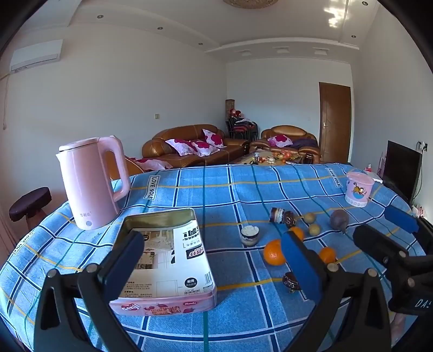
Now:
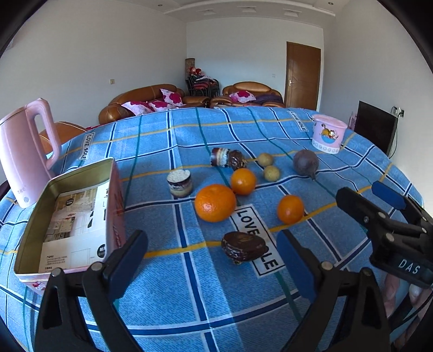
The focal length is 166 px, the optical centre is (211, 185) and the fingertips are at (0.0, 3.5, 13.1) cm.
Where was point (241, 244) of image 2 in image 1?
[296, 279]
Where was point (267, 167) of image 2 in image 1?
[311, 225]
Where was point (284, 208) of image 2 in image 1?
[323, 257]
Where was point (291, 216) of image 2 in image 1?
[326, 261]
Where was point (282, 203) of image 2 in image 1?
[321, 253]
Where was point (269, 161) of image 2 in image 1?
[312, 219]
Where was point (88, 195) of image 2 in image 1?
[164, 235]
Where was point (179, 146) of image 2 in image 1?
[241, 201]
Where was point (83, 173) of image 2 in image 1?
[162, 216]
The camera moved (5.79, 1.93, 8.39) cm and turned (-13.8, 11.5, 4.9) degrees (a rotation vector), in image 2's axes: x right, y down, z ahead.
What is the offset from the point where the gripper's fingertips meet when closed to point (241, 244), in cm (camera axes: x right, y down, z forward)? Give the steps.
In image 1: (296, 279)
Lens distortion: too large to triangulate
Depth ≈ 13.5 cm
Right of the camera ≈ 2.6 cm
Down from the camera ≈ 5.2 cm
From the fingertips = (right, down, depth) - fingertips = (2.6, 5.2, 13.5) - (0.0, 3.5, 13.1) = (2.6, 1.7, 0.4) cm
Would the fingertips close on that exact spot? maybe
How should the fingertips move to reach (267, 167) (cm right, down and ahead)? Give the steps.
In image 1: (311, 225)
Lens distortion: too large to triangulate
Depth ≈ 24.7 cm
Right of the camera ≈ 8.6 cm
Down from the camera ≈ -2.7 cm
From the fingertips = (right, down, depth) - fingertips = (8.6, -2.7, 24.7) - (0.0, 3.5, 13.1) = (8.6, -6.2, 11.6) cm
Would the fingertips close on that exact spot? no
